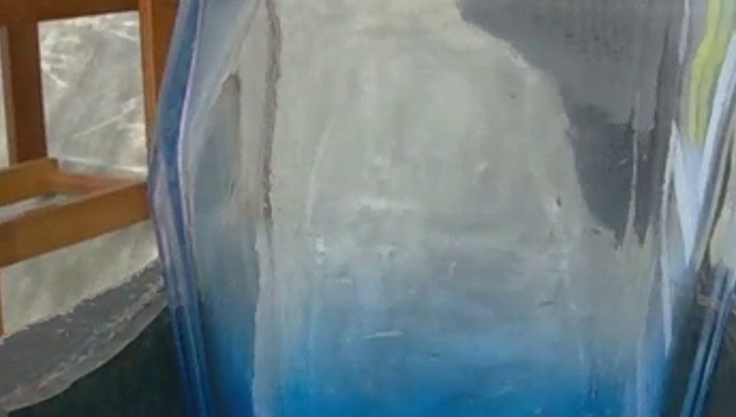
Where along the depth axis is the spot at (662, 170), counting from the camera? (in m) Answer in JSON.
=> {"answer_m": 0.080}
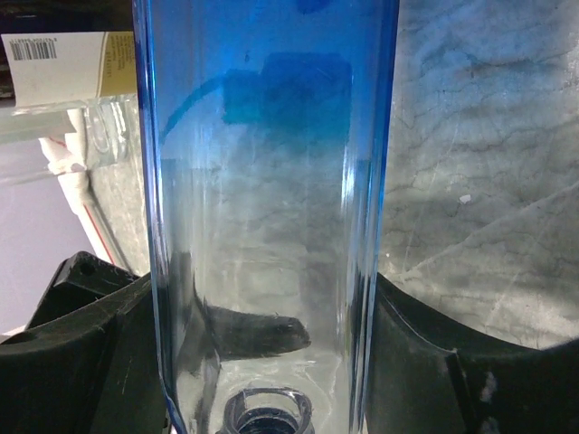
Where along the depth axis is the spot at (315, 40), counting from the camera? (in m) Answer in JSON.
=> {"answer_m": 0.093}
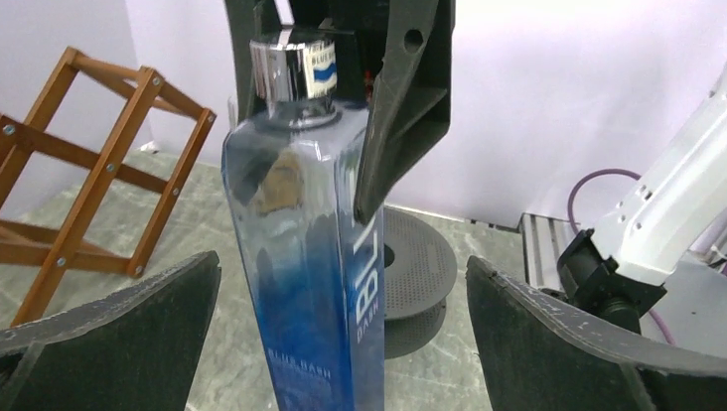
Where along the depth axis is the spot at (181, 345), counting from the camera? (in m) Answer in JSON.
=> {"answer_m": 0.117}
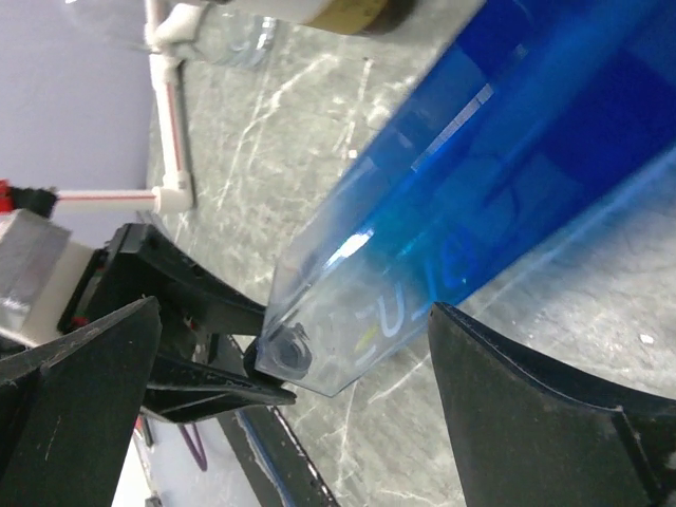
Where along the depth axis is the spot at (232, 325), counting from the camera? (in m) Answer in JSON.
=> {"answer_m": 0.276}
